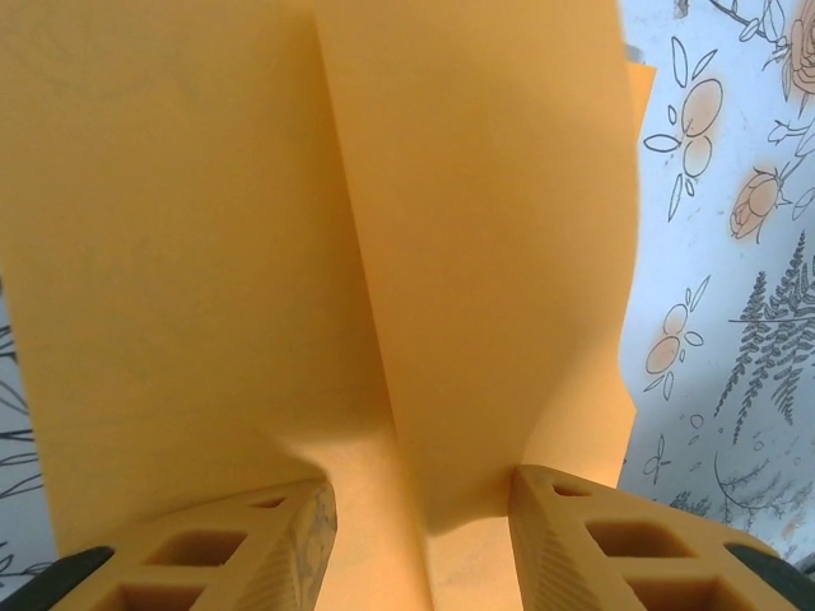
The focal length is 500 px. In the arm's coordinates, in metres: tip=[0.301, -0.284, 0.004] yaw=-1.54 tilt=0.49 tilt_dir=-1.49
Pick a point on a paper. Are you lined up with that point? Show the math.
Paper: pixel (255, 229)
Going straight down, the gripper lands at: (411, 490)
Gap right in the image: about -0.020 m
Gap up in the image: about 0.052 m
Image right, in the arm's axes = (cos(yaw), sin(yaw)) = (cos(-1.54), sin(-1.54)) = (0.031, -1.000)
Image up, in the arm's axes = (-sin(yaw), cos(yaw)) = (1.000, 0.031)
Move = gap right * image right + gap up * image up = -0.020 * (0.031, -1.000) + 0.052 * (1.000, 0.031) = (0.051, 0.022) m
New position = tip + move = (0.301, -0.284) + (0.051, 0.022) = (0.352, -0.262) m
Length of the move = sqrt(0.051^2 + 0.022^2) = 0.056 m
Lined up (within 0.02 m)? 0.056 >= 0.02, so no
